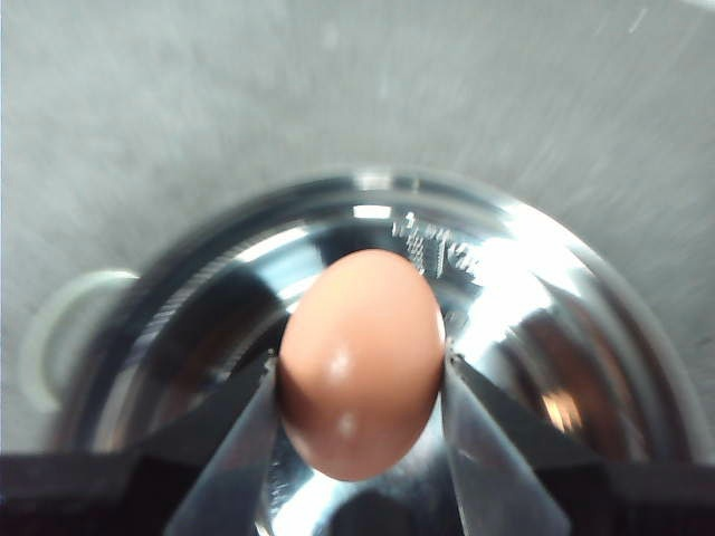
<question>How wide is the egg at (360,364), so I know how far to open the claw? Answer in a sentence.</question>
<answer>The egg at (360,364) is roughly 40 mm across.</answer>
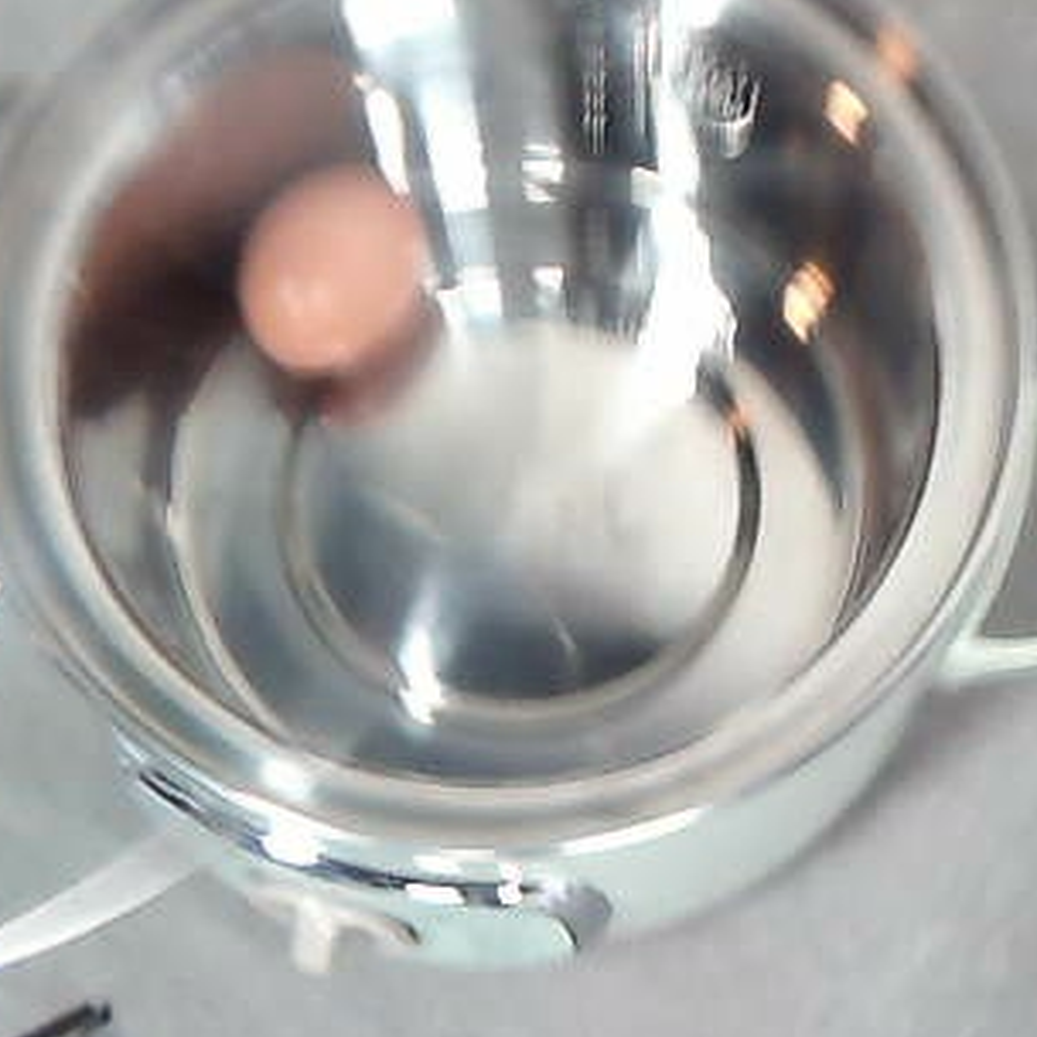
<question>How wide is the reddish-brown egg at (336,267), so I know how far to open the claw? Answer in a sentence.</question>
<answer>The reddish-brown egg at (336,267) is roughly 55 mm across.</answer>
